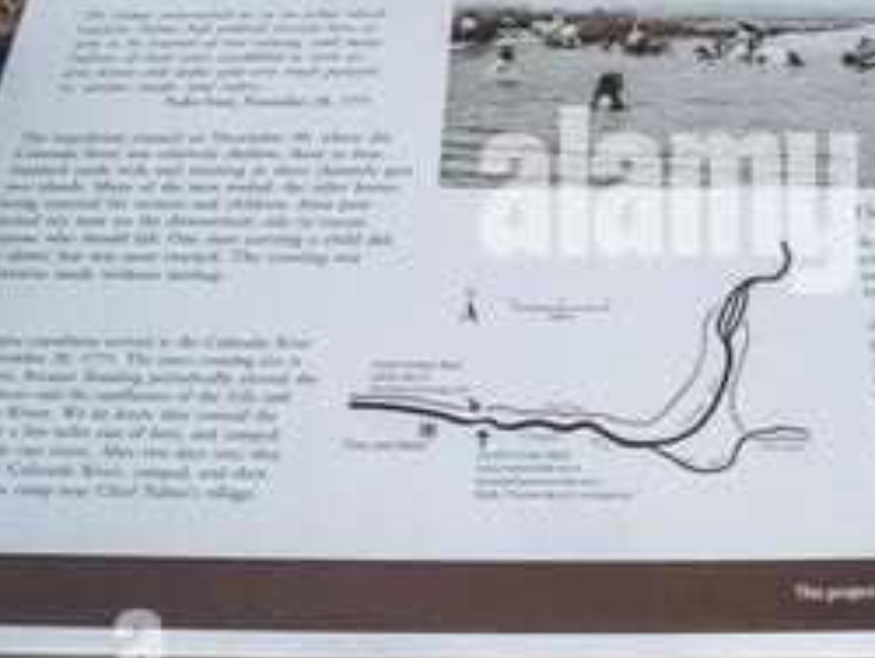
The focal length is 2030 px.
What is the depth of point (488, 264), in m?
1.119
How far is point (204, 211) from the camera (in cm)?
113.6
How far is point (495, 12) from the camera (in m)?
1.207
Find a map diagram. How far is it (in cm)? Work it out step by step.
Pixel: (666, 432)
Endpoints: (351, 407), (806, 428)
Apparent span = sqrt((806 - 351)^2 + (428 - 407)^2) = 455 px
Physical span: about 24.3 cm
Depth = focal length * physical span / apparent span = 2030 * 24.3 / 455 = 108.4 cm
